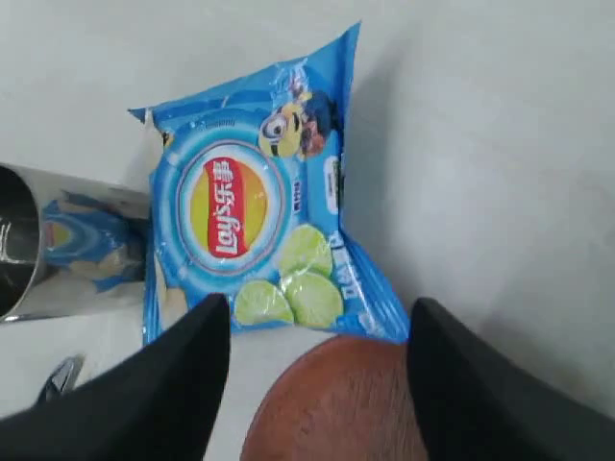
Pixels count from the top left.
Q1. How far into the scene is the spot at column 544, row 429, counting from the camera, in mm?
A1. 64 mm or so.

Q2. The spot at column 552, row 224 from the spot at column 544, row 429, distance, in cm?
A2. 14.1 cm

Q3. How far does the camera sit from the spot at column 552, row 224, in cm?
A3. Approximately 18.6 cm.

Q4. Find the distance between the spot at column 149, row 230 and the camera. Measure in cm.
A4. Close to 23.6 cm.

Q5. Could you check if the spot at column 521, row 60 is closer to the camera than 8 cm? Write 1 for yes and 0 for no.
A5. 0

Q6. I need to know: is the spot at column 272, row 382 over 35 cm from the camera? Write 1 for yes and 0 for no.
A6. 0

